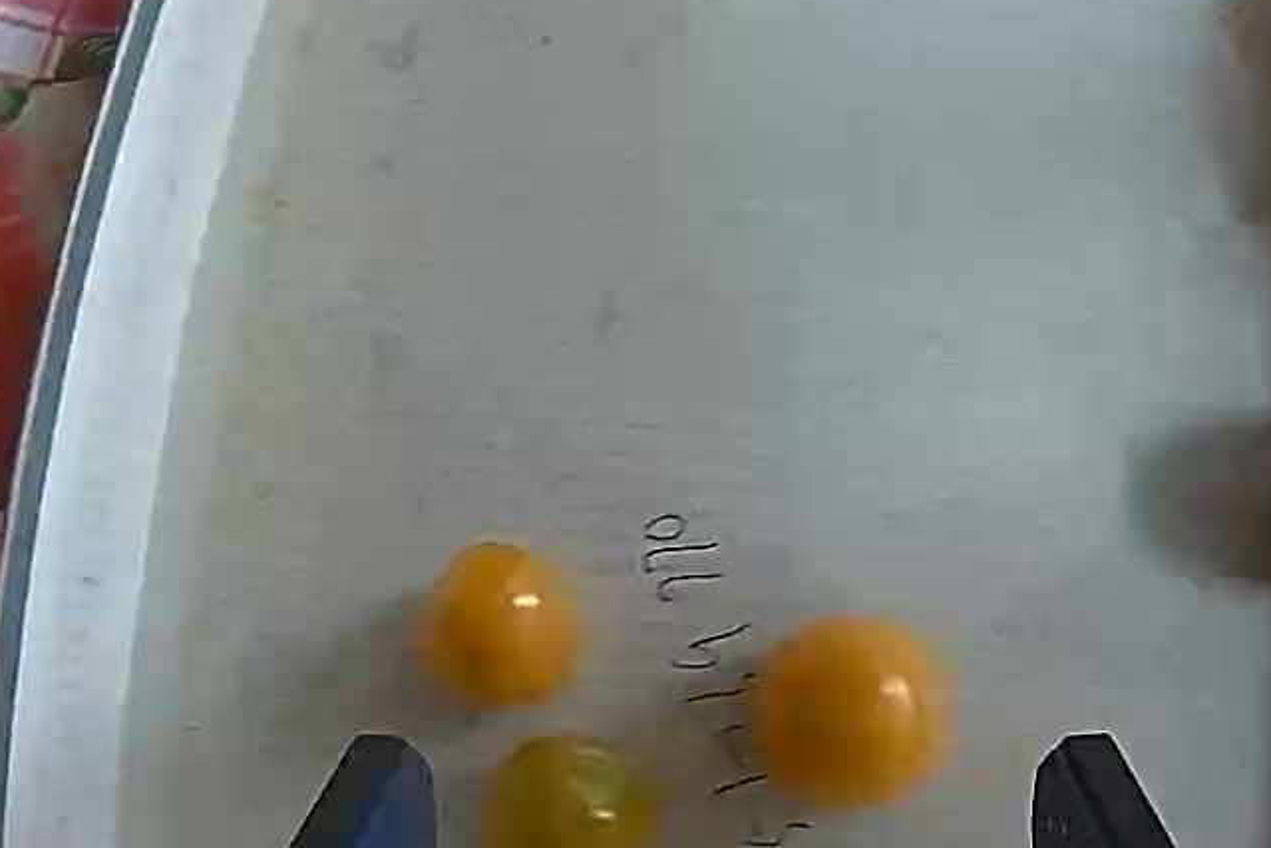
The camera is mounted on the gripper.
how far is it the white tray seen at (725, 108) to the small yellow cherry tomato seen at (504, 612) about 8.3 cm
